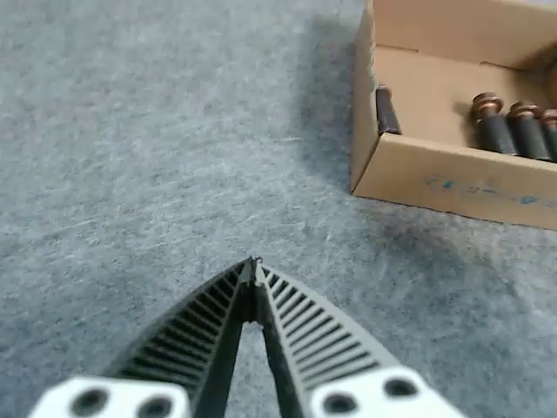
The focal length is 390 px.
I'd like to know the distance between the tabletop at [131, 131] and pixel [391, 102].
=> Roughly 16.4 cm.
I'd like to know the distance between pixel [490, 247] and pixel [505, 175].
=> Roughly 4.7 cm.
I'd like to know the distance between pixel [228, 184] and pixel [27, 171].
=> Roughly 11.1 cm.
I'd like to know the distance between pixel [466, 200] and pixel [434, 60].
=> Roughly 13.6 cm.
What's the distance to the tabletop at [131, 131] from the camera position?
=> Maybe 24.2 cm.
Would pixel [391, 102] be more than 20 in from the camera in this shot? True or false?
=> false
